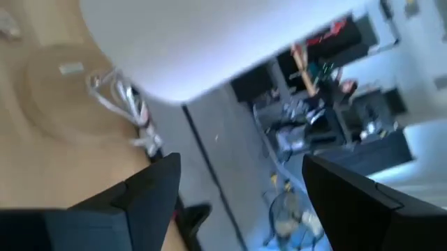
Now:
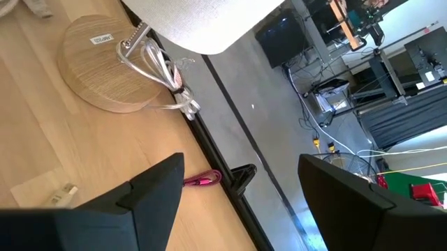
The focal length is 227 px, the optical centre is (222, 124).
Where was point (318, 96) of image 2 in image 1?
[278, 134]
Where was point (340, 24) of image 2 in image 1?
[300, 73]
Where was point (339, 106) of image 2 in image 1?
[296, 145]
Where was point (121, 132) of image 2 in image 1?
[76, 163]
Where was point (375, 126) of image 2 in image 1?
hidden
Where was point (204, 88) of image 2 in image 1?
[170, 115]
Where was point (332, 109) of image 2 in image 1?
[290, 148]
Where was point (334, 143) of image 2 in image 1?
[290, 181]
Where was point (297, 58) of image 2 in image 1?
[262, 96]
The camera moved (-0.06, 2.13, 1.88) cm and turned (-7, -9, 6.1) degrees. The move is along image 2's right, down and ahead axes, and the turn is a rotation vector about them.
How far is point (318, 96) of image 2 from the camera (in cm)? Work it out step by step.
In image 1: (278, 134)
Lens distortion: small
With the camera's turn undone = (278, 134) rotated by (7, 9, -6.1) degrees = (317, 98)
Disparity in y = 98 − 96 = 2 px, too small to triangulate
Depth by eye ≈ 310.3 cm
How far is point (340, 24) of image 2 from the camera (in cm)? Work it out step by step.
In image 1: (300, 73)
Lens distortion: small
With the camera's turn undone = (300, 73) rotated by (7, 9, -6.1) degrees = (338, 27)
Disparity in y = 27 − 24 = 3 px, too small to triangulate
Depth by eye ≈ 245.6 cm
